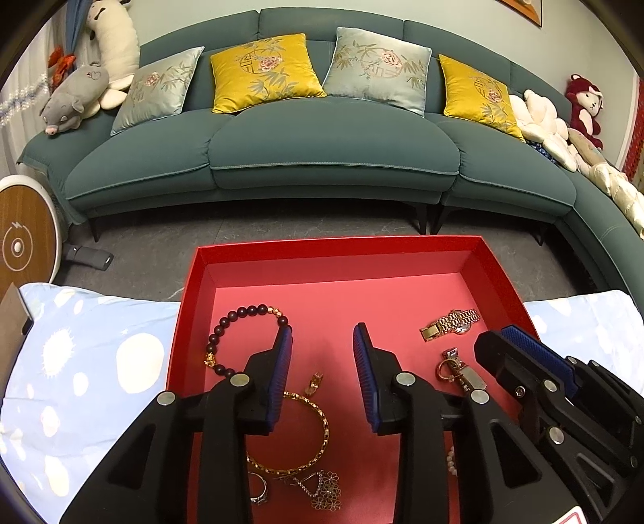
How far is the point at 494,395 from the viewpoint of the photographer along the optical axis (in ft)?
0.467

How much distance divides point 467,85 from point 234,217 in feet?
3.744

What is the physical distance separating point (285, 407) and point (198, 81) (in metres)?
1.204

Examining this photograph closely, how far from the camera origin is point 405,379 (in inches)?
2.95

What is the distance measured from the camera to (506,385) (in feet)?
0.244

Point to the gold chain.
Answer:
(318, 435)

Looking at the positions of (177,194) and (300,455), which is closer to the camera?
(300,455)

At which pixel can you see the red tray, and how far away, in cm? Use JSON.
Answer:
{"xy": [193, 306], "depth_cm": 15.0}

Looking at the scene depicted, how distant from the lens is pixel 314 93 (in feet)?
2.486

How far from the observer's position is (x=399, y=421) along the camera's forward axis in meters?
0.063

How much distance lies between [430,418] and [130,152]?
2.953ft

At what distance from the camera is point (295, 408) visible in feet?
0.468

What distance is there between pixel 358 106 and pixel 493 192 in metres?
0.511

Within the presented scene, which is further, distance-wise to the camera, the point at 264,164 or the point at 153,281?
the point at 153,281

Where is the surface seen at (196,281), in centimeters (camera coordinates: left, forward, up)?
(8.8, 15.7, -0.7)

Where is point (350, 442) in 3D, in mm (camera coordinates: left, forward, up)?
(-17, 129, -107)

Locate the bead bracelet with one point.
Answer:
(226, 335)

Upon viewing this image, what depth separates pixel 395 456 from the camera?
12.1 centimetres

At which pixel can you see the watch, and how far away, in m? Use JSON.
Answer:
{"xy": [451, 323], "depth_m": 0.181}

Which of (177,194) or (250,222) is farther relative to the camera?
(250,222)

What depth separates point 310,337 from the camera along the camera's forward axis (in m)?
0.178
